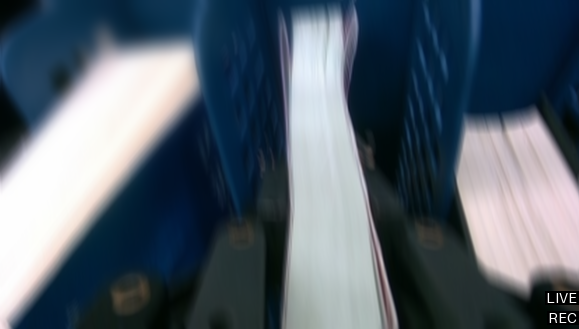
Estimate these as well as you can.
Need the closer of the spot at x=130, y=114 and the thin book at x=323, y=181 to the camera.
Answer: The thin book at x=323, y=181.
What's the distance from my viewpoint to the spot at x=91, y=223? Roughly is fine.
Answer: 9 centimeters.
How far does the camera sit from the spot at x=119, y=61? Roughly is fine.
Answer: 15 centimeters.
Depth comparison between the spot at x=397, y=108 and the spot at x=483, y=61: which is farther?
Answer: The spot at x=397, y=108.
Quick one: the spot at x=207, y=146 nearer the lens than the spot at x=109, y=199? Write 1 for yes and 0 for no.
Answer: 0
